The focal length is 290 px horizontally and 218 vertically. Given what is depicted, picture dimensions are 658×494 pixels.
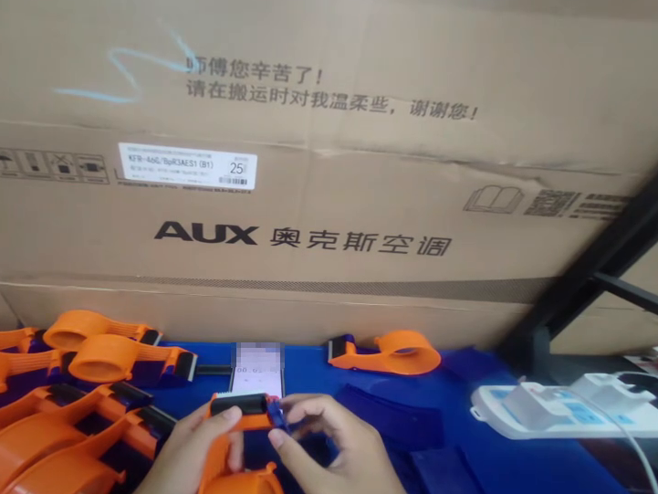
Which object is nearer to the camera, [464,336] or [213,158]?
[213,158]

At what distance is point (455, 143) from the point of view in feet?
1.161

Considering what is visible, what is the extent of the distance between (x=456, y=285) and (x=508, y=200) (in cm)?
16.9

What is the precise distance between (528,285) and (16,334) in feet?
2.629

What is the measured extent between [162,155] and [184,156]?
23 millimetres

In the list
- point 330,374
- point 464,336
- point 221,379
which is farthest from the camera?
point 464,336

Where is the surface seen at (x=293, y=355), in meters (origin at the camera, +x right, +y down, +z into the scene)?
(-0.058, 0.234, 0.457)

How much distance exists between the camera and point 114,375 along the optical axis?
33.0cm

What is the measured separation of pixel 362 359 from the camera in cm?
45.3

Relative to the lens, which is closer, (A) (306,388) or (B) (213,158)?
(B) (213,158)

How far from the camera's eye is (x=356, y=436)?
23.6 cm

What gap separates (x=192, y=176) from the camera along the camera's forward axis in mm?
311

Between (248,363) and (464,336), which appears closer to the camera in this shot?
(248,363)

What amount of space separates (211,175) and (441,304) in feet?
1.396

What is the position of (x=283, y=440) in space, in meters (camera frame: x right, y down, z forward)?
(-0.039, 0.225, 0.239)

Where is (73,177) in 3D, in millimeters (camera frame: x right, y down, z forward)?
(-282, -104, 283)

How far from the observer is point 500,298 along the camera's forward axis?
515 mm

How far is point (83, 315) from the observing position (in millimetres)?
388

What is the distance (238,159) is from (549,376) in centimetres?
64.7

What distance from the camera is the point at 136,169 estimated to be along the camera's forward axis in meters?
0.293

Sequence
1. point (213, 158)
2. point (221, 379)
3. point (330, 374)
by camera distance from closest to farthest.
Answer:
point (213, 158) < point (221, 379) < point (330, 374)

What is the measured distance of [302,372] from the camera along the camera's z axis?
0.427 meters

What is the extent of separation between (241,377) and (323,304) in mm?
190
